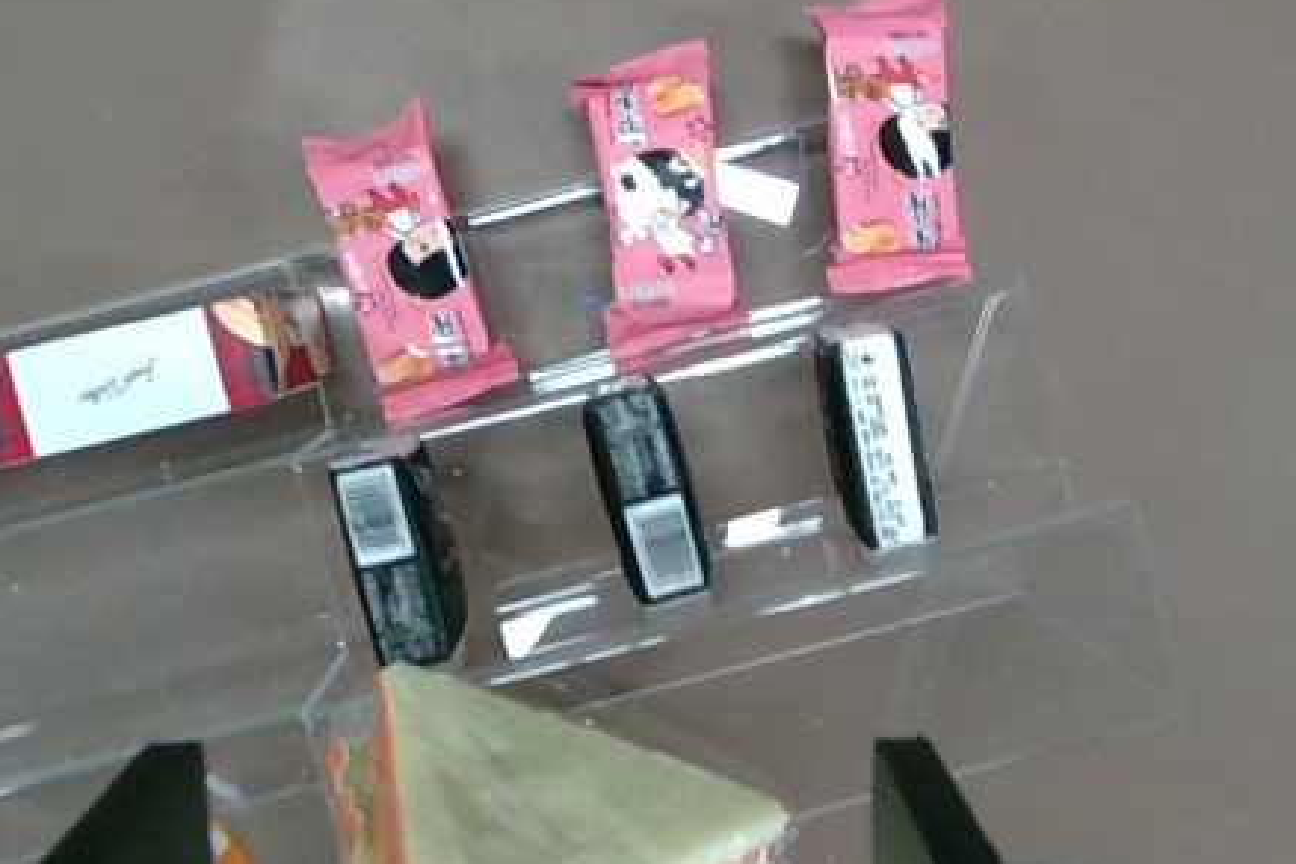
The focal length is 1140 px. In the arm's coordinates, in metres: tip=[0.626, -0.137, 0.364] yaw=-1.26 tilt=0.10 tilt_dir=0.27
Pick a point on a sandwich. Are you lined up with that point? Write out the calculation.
Sandwich: at (540, 859)
Going straight down, the gripper lands at: (596, 495)
Error right in the picture ≈ -0.015 m
Error up in the picture ≈ -0.087 m
Picture right, in the arm's axes = (cos(yaw), sin(yaw)) = (cos(-1.26), sin(-1.26)) = (0.306, -0.952)
Picture up, in the arm's axes = (-sin(yaw), cos(yaw)) = (0.952, 0.306)
Move = error right × picture right + error up × picture up = -0.015 × (0.306, -0.952) + (-0.087) × (0.952, 0.306) = (-0.087, -0.012) m
Goal = tip + move = (0.626, -0.137) + (-0.087, -0.012) = (0.539, -0.149) m
Length of the move = √((-0.087)² + (-0.012)²) = 0.088 m
Lined up (within 0.02 m)? 0.088 ≥ 0.02, so no
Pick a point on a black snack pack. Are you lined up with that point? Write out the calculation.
Black snack pack: at (640, 460)
Going straight down, the gripper lands at: (596, 495)
Error right in the picture ≈ 0.015 m
Error up in the picture ≈ 0.012 m
Picture right, in the arm's axes = (cos(yaw), sin(yaw)) = (cos(-1.26), sin(-1.26)) = (0.306, -0.952)
Picture up, in the arm's axes = (-sin(yaw), cos(yaw)) = (0.952, 0.306)
Move = error right × picture right + error up × picture up = 0.015 × (0.306, -0.952) + 0.012 × (0.952, 0.306) = (0.016, -0.011) m
Goal = tip + move = (0.626, -0.137) + (0.016, -0.011) = (0.642, -0.148) m
Length of the move = √(0.016² + (-0.011)²) = 0.019 m
Lined up (within 0.02 m)? 0.019 < 0.02, so yes
